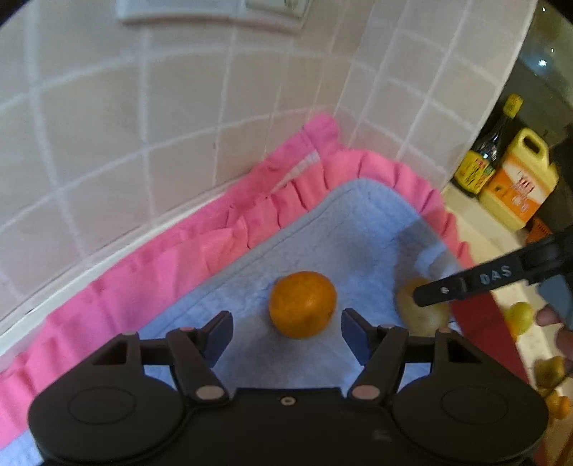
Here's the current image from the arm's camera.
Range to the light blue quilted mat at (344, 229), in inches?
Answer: 12.8 in
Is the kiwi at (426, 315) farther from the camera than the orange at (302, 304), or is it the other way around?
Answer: The kiwi
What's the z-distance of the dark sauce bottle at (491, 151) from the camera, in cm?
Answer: 41.2 cm
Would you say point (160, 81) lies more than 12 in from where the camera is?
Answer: No
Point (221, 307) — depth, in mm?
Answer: 228 mm
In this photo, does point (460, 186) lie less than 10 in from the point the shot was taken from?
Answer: No
